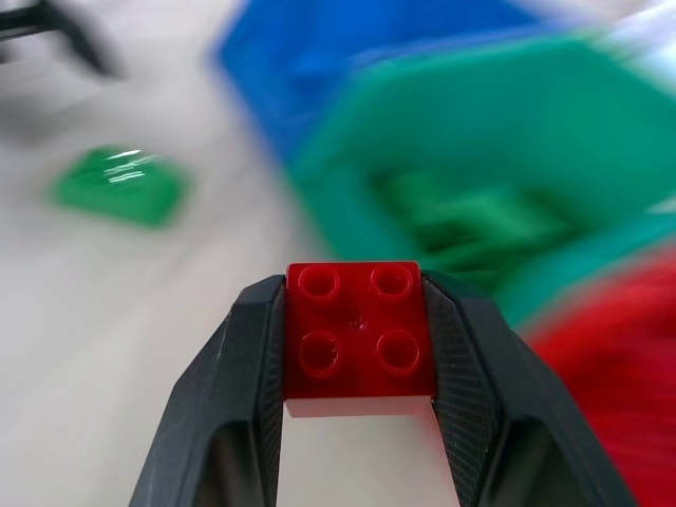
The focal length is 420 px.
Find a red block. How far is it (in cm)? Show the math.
Location: (357, 342)
Endpoints: (357, 263), (360, 397)
Size in the image = √((360 - 357)² + (397 - 263)²) = 134 px
True size ≈ 2.8 cm
Depth = focal length · true size / size in the image = 420 · 2.8 / 134 = 8.8 cm
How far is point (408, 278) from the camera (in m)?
0.092
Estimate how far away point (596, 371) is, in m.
0.132
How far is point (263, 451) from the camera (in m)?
0.060
